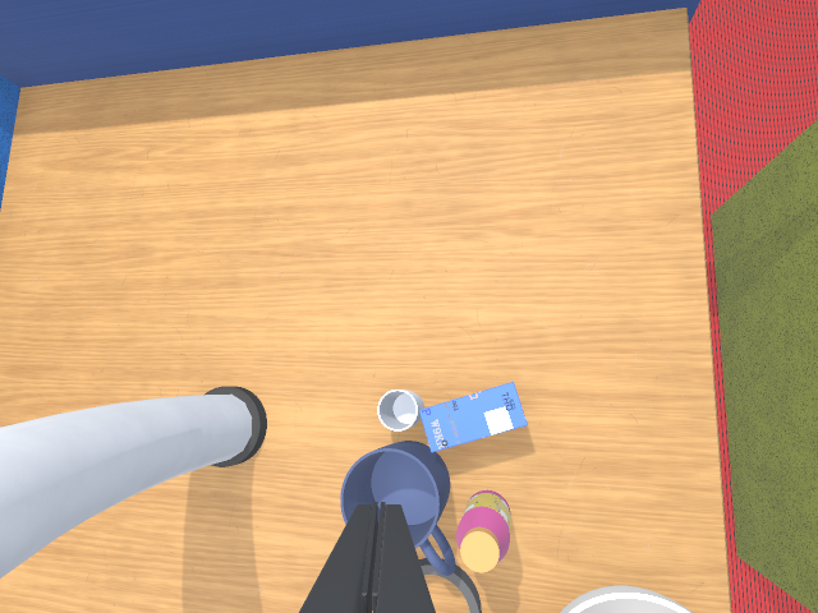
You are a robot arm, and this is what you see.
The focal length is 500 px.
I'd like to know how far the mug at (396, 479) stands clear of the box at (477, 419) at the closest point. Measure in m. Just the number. 0.006
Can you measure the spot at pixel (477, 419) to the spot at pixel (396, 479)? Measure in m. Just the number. 0.127
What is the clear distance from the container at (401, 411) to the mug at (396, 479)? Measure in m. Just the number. 0.013
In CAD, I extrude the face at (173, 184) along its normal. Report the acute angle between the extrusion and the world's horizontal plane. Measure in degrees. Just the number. 90
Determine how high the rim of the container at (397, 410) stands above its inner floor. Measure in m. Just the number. 0.050
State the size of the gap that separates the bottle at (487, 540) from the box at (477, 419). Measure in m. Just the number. 0.054
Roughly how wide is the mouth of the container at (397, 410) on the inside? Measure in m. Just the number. 0.037
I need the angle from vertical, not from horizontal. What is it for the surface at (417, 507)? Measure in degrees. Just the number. 90
